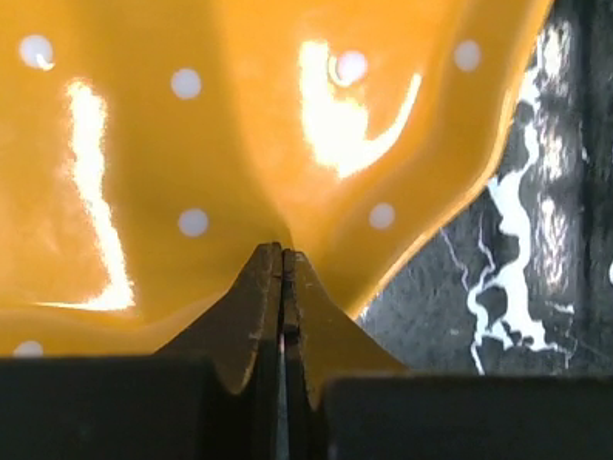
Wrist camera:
<question>Compute the depth of the orange plate at (182, 23) in camera coordinates. No need to be exact. Tell me briefly.</question>
<answer>Approximately 131 mm.</answer>
<question>Find the distance between the surface at (567, 133) and the camera. No need to be exact. Tell me briefly.</question>
<answer>About 166 mm.</answer>
<question>How far back from the lens is the surface at (568, 269)? No need to be exact. Tell me briefly.</question>
<answer>The surface at (568, 269) sits about 185 mm away.</answer>
<question>Which one is less deep in the scene, the surface at (292, 184) or the surface at (578, 385)? Tell me briefly.</question>
<answer>The surface at (578, 385), I think.</answer>
<question>Distance of the surface at (409, 108) from the lens? No need to be exact. Tell me briefly.</question>
<answer>It's roughly 147 mm from the lens.</answer>
<question>Checking: how far is the surface at (233, 10) from my camera right now? No need to be exact. Tell me briefly.</question>
<answer>132 mm.</answer>
